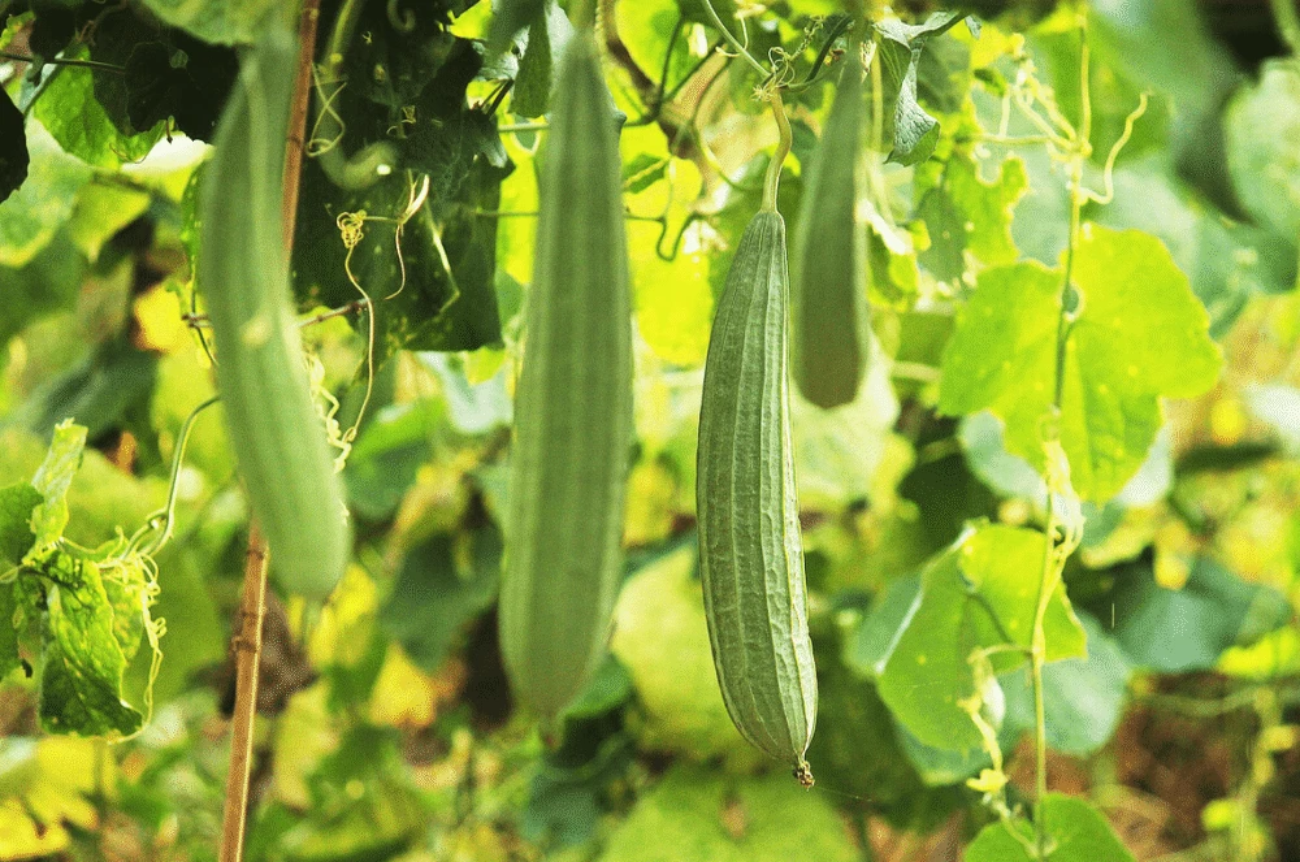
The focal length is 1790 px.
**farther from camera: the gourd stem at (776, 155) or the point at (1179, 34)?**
Comparing the gourd stem at (776, 155) with the point at (1179, 34), the object at greater depth is the gourd stem at (776, 155).

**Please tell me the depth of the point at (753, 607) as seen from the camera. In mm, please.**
The distance from the camera to the point at (753, 607) is 855 mm.

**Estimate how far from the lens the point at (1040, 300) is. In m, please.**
The camera is separated from the point at (1040, 300) by 1.272 m.

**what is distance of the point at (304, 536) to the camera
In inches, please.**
In camera coordinates, the point at (304, 536) has a depth of 27.5 in.

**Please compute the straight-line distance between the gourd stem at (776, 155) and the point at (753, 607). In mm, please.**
The segment joining the gourd stem at (776, 155) and the point at (753, 607) has a length of 236 mm.

